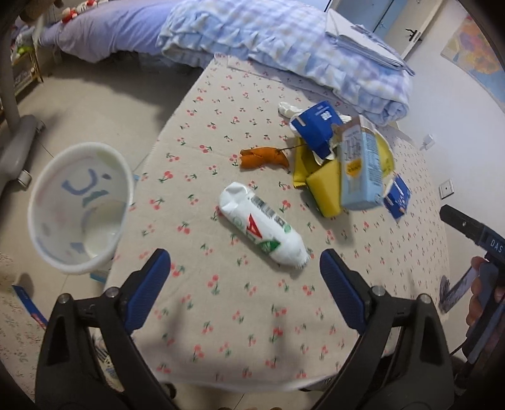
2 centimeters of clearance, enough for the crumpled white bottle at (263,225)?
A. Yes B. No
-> B. No
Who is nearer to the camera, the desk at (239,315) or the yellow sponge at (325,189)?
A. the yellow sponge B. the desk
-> B. the desk
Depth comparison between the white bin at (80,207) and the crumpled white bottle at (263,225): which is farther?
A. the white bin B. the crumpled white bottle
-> A. the white bin
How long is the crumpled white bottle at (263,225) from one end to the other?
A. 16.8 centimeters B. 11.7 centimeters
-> B. 11.7 centimeters
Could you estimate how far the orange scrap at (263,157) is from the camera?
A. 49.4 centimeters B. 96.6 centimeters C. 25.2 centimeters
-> C. 25.2 centimeters
